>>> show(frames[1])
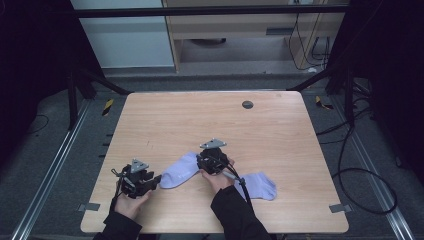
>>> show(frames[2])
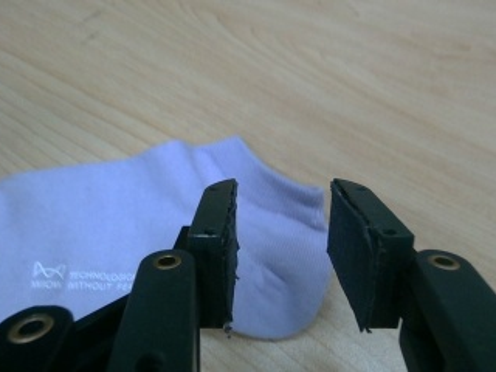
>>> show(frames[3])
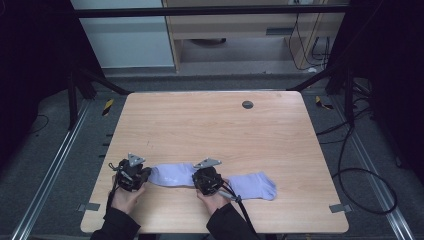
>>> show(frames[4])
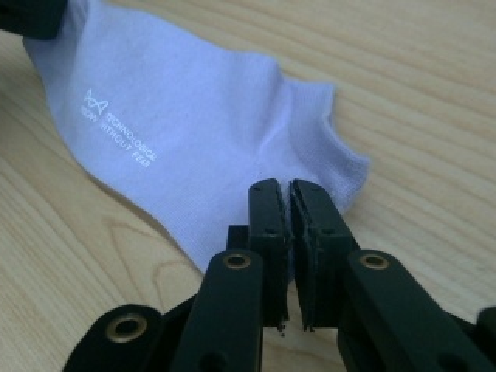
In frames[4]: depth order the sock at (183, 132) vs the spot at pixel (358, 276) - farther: sock at (183, 132)
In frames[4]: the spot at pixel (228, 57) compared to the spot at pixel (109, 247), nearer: spot at pixel (109, 247)
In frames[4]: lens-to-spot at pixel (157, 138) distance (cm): 13.5
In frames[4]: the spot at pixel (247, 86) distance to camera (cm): 13.1
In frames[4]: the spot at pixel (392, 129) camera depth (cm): 13.3
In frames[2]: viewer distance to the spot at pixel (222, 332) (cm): 12.9
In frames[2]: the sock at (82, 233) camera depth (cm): 15.3
